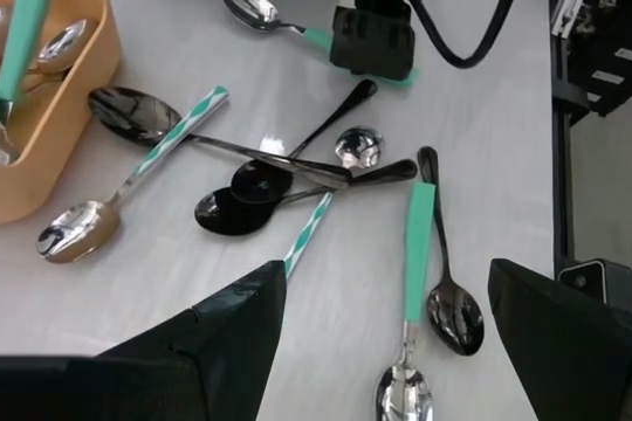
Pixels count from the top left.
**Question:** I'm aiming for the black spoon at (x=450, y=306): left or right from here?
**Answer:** right

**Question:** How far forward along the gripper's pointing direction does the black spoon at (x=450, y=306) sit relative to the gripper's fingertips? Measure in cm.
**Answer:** around 13.1cm

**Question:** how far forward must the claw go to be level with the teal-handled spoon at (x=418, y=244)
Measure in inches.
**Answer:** around 6.5in

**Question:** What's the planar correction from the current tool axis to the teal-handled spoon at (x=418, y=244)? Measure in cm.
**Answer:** right 4.3cm / down 6.4cm

